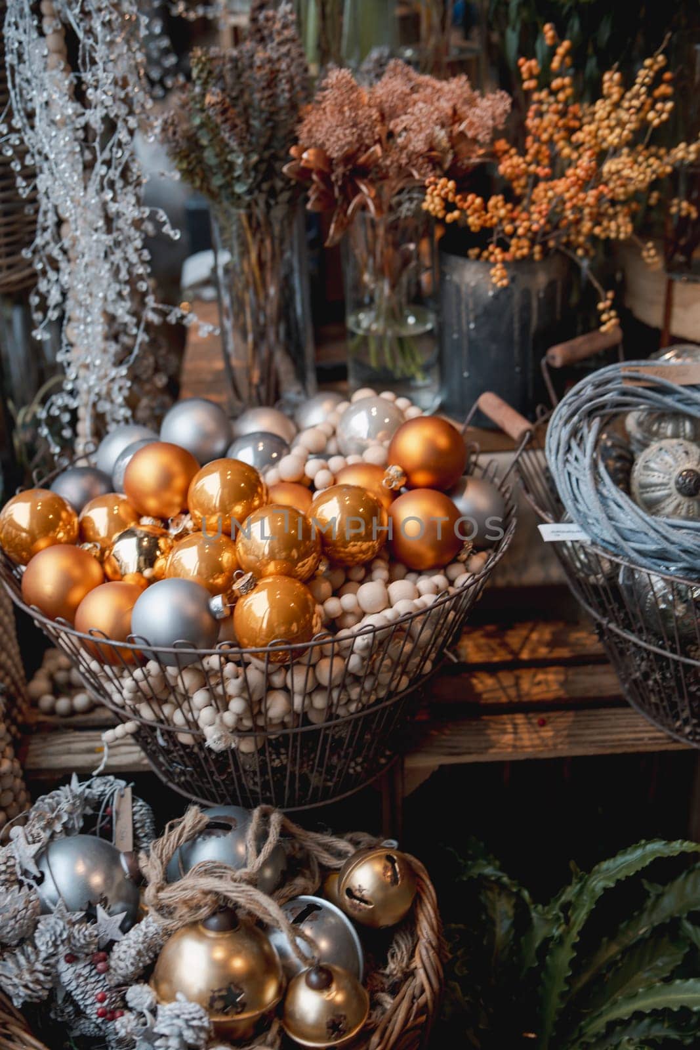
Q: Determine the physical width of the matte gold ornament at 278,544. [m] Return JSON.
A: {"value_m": 0.07}
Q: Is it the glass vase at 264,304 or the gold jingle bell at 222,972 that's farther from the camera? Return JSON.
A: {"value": "glass vase"}
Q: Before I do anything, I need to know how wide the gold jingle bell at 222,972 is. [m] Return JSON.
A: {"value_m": 0.10}
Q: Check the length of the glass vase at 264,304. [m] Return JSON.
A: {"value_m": 0.22}
